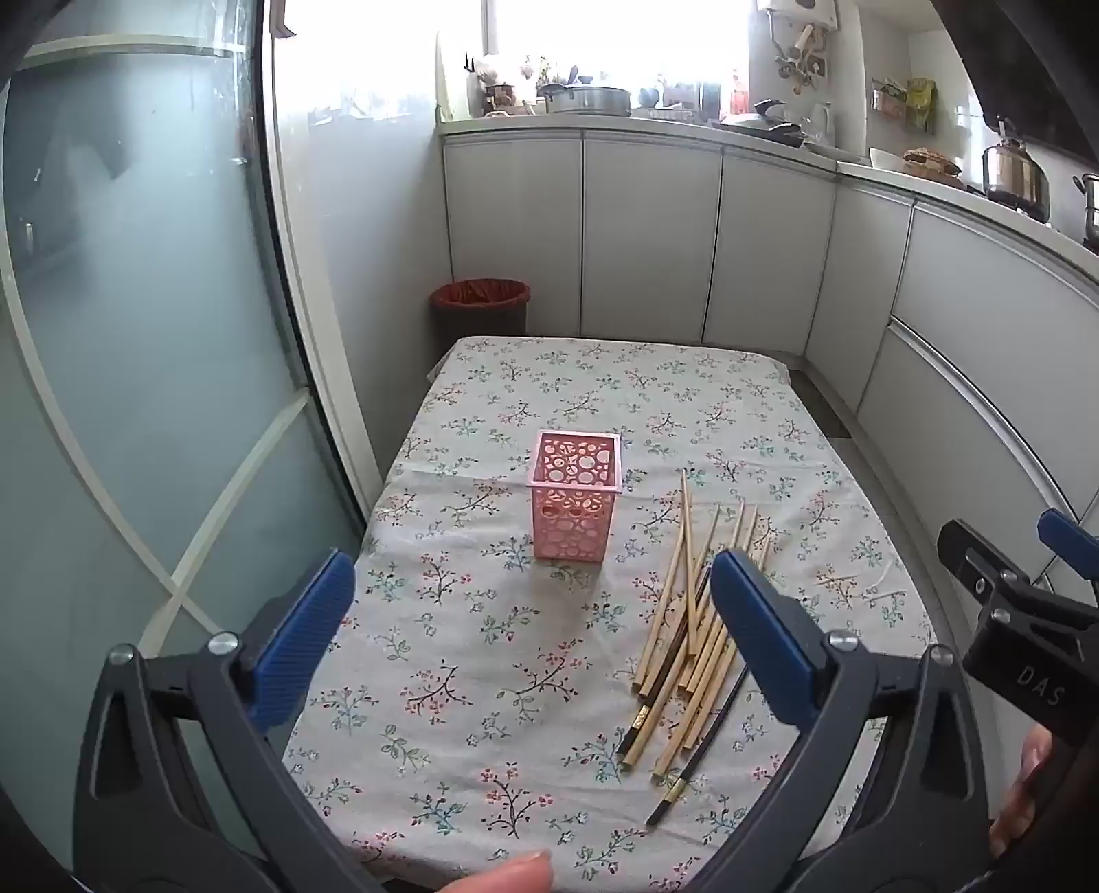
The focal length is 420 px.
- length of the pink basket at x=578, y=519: 11.9 centimetres
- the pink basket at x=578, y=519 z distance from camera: 35.6 centimetres
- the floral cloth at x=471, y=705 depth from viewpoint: 27.2 centimetres
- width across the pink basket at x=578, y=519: 6.9 centimetres
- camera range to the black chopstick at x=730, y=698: 26.0 centimetres
